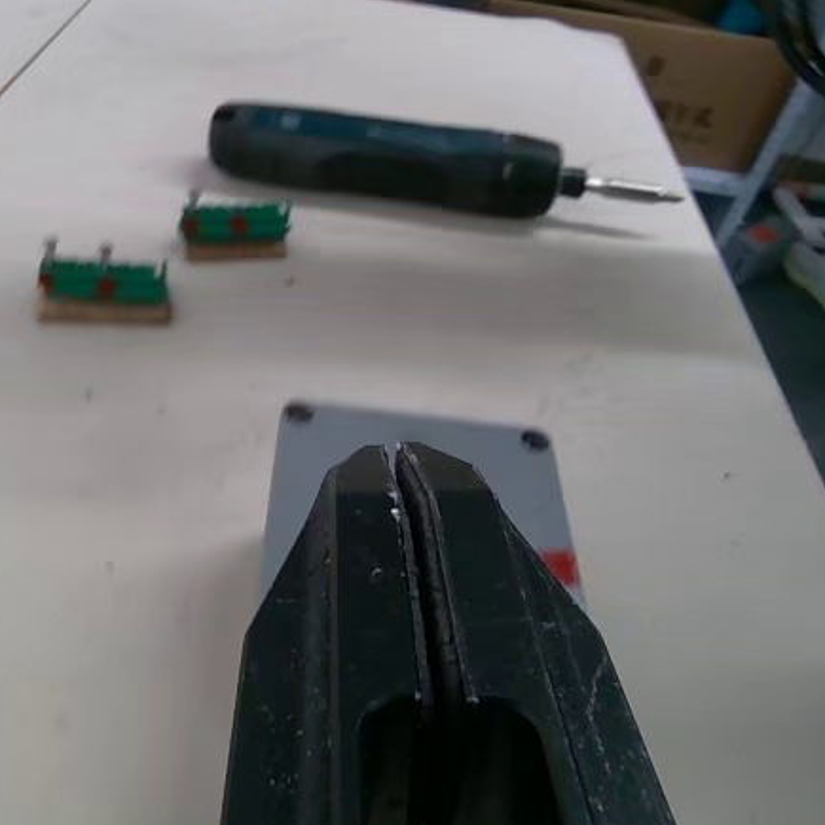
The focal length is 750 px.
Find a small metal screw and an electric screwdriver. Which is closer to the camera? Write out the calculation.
Small metal screw: pixel (533, 439), depth ≈ 19.8 cm
Electric screwdriver: pixel (499, 173), depth ≈ 35.9 cm
Depths: 19.8 < 35.9
Answer: small metal screw
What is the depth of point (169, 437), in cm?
25.0
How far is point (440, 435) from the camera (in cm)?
19.4
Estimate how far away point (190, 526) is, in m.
0.226
